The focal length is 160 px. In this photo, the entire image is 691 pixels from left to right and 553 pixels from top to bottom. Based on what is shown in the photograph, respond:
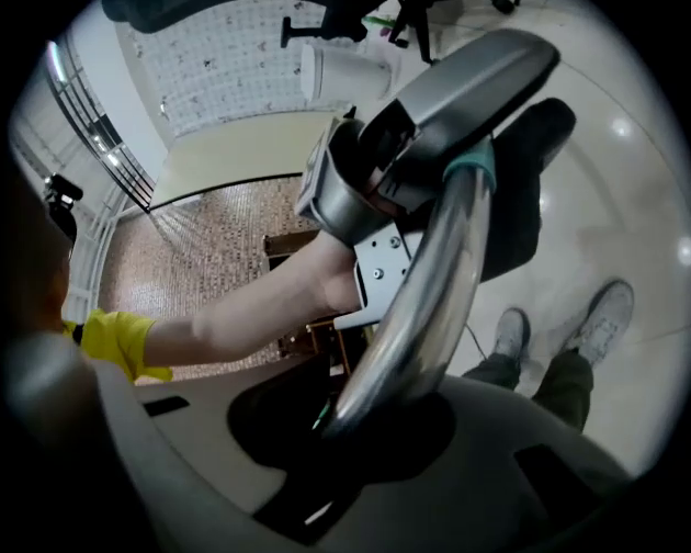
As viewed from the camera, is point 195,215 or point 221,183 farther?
point 195,215

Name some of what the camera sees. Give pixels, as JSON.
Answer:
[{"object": "handle", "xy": [426, 304]}]

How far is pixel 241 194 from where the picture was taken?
2609 millimetres

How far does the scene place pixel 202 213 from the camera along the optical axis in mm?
2365

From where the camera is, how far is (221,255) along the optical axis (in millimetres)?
2171

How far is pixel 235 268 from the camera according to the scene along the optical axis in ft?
7.032

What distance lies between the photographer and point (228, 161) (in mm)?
950

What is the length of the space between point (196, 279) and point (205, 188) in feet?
5.863

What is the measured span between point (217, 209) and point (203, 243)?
723 millimetres

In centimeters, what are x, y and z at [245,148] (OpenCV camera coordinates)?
(-79.6, -101.5, 99.3)

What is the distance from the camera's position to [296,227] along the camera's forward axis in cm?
250.9

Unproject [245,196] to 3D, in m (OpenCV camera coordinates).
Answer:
(-1.851, -1.466, 2.598)

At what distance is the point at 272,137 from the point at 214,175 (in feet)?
1.830

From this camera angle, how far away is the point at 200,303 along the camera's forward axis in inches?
74.55

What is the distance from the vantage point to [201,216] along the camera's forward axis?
92.12 inches

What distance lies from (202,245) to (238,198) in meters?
1.084

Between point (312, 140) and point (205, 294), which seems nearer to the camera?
point (312, 140)

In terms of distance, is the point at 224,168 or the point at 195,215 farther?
the point at 195,215
